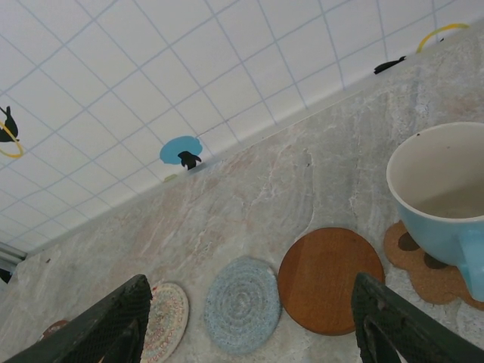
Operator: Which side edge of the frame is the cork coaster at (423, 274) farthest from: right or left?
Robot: left
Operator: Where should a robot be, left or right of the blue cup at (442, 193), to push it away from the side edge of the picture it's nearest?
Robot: right
